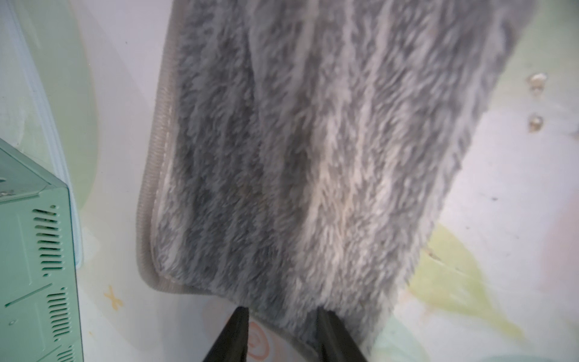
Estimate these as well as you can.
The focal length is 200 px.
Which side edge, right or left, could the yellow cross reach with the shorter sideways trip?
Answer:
Left
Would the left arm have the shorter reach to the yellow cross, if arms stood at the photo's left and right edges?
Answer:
Yes
